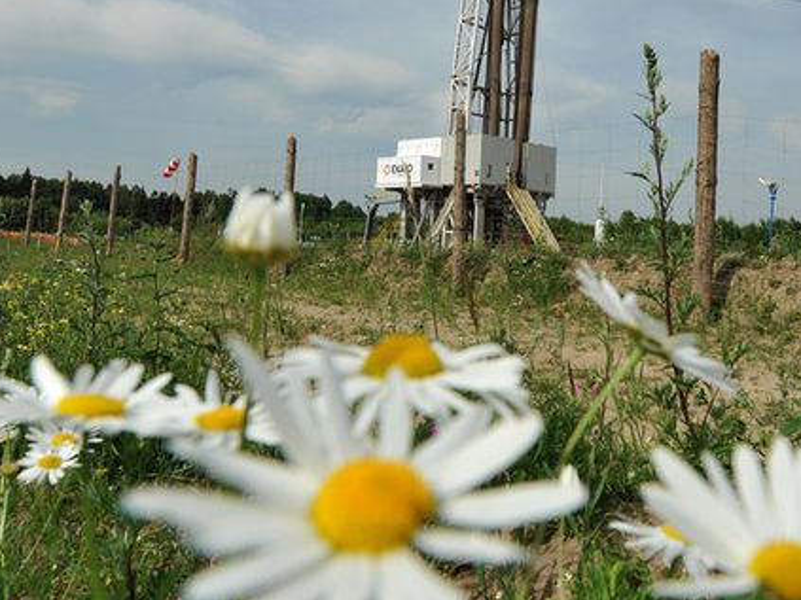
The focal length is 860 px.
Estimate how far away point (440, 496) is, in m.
0.09
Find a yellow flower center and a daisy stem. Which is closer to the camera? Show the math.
Yellow flower center: at (372, 506), depth ≈ 8.9 cm
Daisy stem: at (599, 404), depth ≈ 11.8 cm
Comparison: 8.9 < 11.8
Answer: yellow flower center
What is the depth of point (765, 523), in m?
0.11
